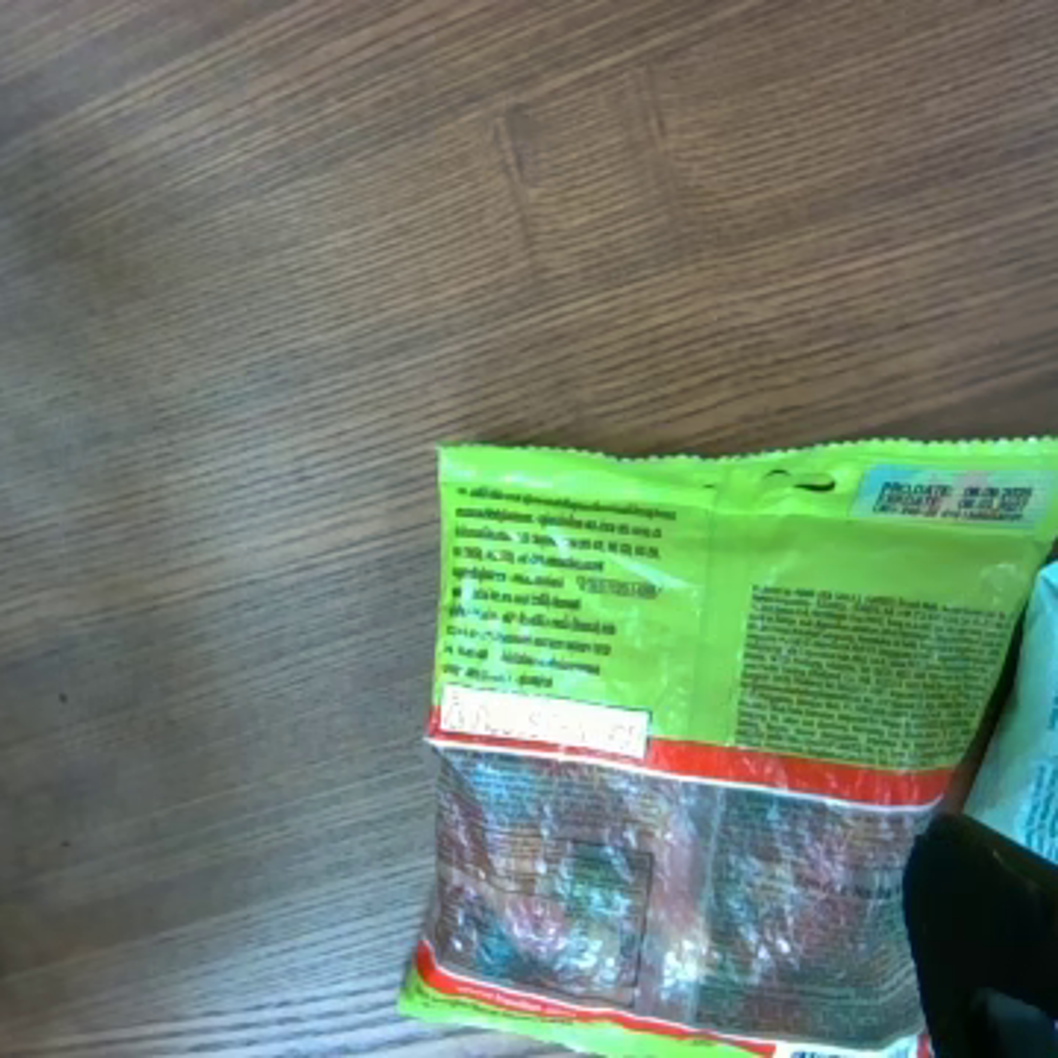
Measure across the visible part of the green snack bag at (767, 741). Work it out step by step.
True span ≈ 12.5 cm
Edge pixels: (426, 717), (966, 755)
Apparent span = sqrt((966 - 426)^2 + (755 - 717)^2) = 541 px
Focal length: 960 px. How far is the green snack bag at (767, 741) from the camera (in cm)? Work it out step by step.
Depth = focal length * true span / apparent span = 960 * 12.5 / 541 = 22.2 cm
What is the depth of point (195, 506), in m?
0.265
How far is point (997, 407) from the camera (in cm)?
23.3
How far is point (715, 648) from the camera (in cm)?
22.1
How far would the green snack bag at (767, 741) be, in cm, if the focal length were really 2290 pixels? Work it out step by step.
Depth = focal length * true span / apparent span = 2290 * 12.5 / 541 = 52.9 cm
